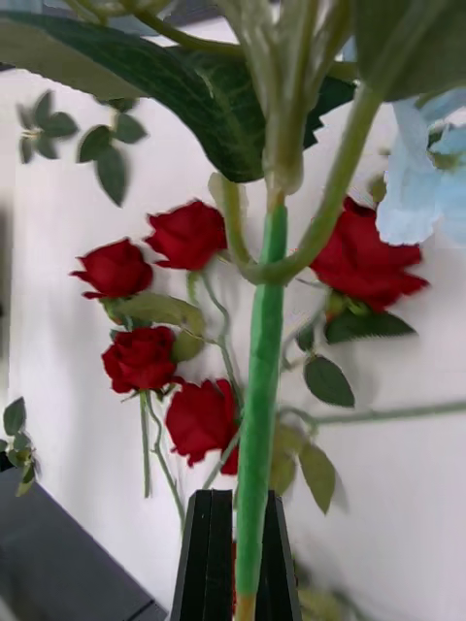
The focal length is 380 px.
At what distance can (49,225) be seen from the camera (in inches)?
23.34

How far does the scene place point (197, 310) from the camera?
38.2 cm

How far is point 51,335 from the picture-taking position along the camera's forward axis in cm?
62.6

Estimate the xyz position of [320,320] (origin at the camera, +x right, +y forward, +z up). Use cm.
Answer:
(8.2, 33.7, -0.8)

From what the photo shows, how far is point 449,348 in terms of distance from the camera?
281 mm

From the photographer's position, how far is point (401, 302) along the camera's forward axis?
29.7 centimetres

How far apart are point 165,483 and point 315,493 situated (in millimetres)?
224

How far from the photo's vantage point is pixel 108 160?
18.54 inches

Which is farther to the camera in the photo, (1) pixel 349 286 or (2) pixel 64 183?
(2) pixel 64 183

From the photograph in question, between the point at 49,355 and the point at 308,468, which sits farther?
the point at 49,355

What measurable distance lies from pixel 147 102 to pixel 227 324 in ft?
0.91

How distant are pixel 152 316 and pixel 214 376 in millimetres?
97

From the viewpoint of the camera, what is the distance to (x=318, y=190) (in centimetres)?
32.8

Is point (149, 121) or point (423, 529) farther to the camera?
point (149, 121)

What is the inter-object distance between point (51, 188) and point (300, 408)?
49.0cm

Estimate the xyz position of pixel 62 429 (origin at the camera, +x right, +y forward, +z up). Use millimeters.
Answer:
(-279, 641, -199)

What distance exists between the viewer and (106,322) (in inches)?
20.95

